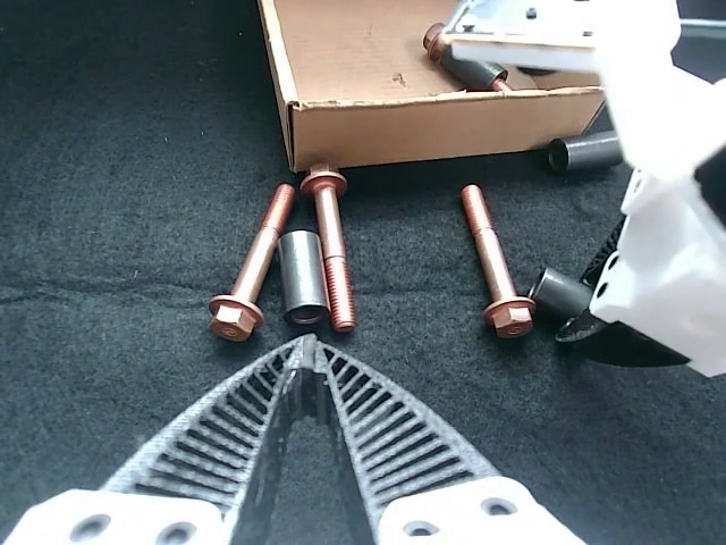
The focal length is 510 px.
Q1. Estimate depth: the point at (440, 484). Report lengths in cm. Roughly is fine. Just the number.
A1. 9

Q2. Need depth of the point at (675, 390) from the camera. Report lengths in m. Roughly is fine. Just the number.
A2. 0.20

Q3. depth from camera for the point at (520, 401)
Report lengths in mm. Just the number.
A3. 198

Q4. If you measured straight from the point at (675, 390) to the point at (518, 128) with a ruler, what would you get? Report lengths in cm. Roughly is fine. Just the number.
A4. 15

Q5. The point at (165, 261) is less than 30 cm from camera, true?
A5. yes

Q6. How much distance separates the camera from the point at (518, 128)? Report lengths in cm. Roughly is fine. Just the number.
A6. 28

